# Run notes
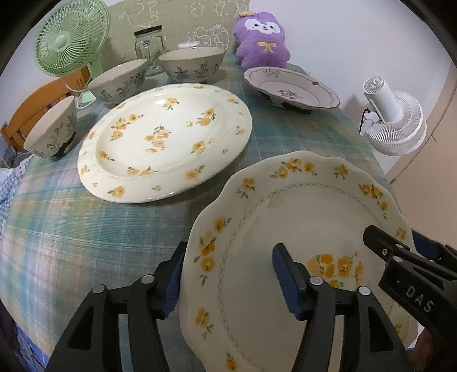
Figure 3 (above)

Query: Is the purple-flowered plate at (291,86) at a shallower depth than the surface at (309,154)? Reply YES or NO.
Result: NO
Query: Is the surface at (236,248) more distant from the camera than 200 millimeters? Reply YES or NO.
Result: NO
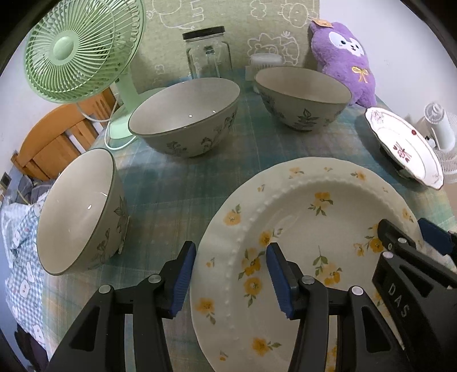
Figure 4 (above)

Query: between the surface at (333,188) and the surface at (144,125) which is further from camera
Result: The surface at (144,125)
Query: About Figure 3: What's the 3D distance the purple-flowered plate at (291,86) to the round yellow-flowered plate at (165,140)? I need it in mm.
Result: Approximately 280 millimeters
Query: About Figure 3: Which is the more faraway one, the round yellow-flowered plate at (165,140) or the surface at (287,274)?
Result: The round yellow-flowered plate at (165,140)
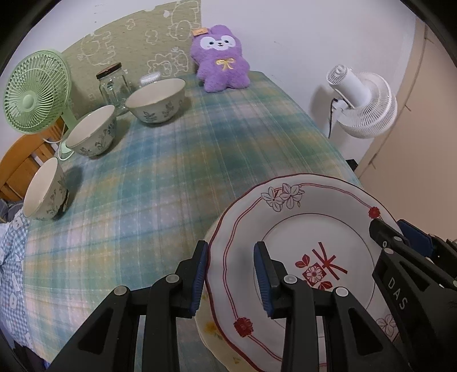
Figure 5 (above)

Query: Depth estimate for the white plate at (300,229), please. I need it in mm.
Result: Approximately 147 millimeters
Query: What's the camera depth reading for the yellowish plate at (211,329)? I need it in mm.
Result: Approximately 110 millimeters
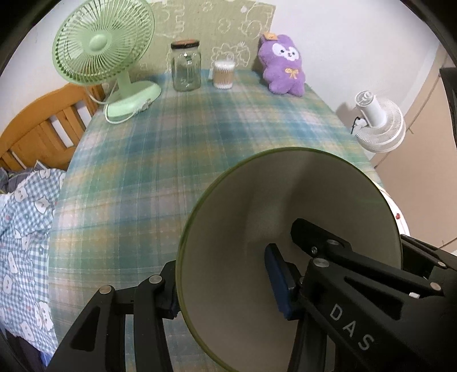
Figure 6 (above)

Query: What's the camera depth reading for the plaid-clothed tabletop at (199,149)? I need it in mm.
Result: Approximately 295 millimeters
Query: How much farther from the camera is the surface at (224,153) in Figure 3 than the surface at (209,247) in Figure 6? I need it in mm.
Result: 53 millimeters
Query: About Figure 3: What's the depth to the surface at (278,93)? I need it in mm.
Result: Approximately 266 millimeters
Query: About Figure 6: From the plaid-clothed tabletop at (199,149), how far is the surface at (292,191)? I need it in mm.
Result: Approximately 221 millimeters
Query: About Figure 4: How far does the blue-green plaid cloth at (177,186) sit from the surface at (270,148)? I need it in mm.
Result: Approximately 119 millimeters
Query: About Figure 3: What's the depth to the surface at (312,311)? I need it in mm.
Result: Approximately 56 millimeters
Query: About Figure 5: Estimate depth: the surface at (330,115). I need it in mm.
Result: Approximately 509 millimeters
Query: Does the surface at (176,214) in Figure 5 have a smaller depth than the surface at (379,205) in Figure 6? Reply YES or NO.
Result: NO
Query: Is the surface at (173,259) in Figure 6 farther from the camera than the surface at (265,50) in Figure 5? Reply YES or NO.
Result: NO
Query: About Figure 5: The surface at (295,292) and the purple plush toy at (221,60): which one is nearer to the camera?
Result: The surface at (295,292)
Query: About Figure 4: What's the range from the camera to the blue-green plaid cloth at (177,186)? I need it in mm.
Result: Approximately 190 millimeters
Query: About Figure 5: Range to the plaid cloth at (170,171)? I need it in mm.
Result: Approximately 249 millimeters
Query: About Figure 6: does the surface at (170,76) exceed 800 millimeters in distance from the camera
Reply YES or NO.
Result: NO
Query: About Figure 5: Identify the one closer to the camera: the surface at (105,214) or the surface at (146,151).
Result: The surface at (105,214)
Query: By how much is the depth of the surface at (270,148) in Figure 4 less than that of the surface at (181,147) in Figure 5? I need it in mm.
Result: 73 millimeters
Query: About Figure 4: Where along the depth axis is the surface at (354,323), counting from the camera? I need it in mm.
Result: Approximately 43 millimeters
